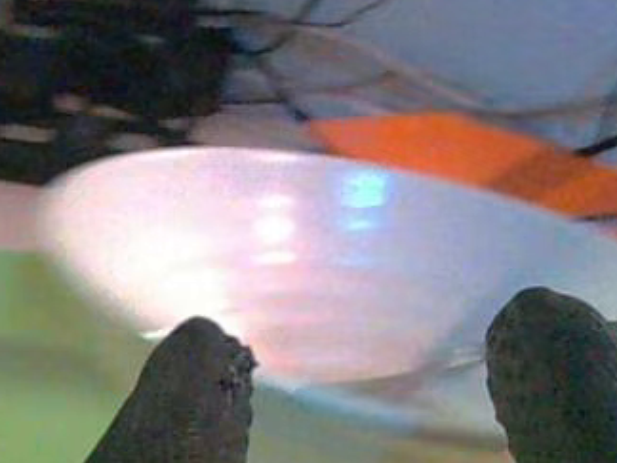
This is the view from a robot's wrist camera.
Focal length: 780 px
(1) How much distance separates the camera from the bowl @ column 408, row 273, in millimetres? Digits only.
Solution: 223
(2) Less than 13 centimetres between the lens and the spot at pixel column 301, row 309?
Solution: No
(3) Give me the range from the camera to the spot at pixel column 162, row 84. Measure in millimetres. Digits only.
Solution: 564
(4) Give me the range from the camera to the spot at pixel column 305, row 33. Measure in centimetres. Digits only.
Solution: 61.2
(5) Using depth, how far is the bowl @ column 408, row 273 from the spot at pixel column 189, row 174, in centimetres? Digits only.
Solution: 6.9
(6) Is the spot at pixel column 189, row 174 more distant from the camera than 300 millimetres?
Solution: No
